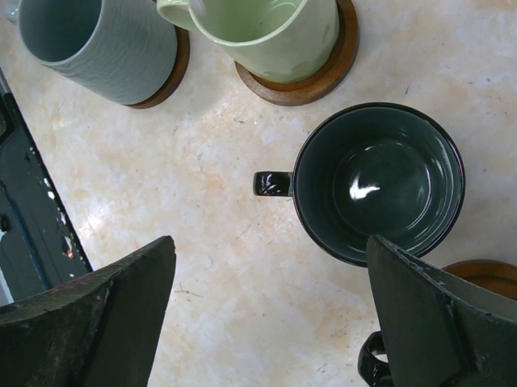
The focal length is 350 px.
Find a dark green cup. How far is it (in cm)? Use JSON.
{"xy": [376, 181], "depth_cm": 26.6}
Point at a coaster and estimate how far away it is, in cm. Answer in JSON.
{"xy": [285, 94], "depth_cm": 29.4}
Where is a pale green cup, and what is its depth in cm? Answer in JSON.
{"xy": [275, 34], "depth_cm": 20.4}
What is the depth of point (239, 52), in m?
0.222
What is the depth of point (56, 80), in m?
0.396
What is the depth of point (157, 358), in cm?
35.0
